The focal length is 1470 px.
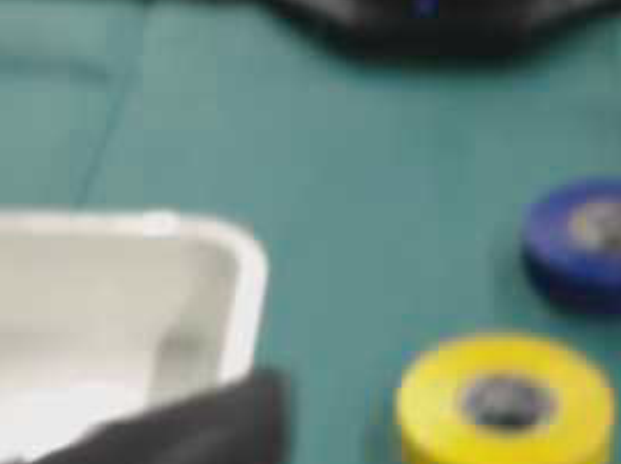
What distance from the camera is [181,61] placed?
749 mm

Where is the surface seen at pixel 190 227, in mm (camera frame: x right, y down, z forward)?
(-43, -1, 538)

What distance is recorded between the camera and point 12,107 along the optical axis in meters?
0.709

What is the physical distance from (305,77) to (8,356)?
25.0 centimetres

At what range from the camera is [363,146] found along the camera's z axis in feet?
2.230

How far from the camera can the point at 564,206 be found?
0.604 meters

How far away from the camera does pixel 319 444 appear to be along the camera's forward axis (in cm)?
13.5

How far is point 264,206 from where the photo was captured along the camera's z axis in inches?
25.05

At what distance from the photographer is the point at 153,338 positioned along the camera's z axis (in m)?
0.553

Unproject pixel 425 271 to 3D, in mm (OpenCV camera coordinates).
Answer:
(47, 16, 595)

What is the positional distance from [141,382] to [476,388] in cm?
12.2

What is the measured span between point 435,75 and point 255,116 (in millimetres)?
98

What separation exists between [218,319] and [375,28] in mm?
253

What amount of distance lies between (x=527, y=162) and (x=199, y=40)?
7.73 inches

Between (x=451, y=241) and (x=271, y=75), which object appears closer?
(x=451, y=241)

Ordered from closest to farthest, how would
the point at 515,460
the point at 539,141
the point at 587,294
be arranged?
the point at 515,460 < the point at 587,294 < the point at 539,141

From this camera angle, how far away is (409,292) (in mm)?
584

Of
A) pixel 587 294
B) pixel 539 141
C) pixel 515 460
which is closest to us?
pixel 515 460

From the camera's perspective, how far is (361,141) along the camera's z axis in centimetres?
68.2

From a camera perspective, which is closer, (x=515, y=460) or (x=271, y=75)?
(x=515, y=460)

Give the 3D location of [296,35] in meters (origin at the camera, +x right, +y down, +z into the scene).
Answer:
(-0.007, -0.101, 0.773)

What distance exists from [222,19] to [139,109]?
0.104 metres

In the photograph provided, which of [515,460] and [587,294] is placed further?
[587,294]
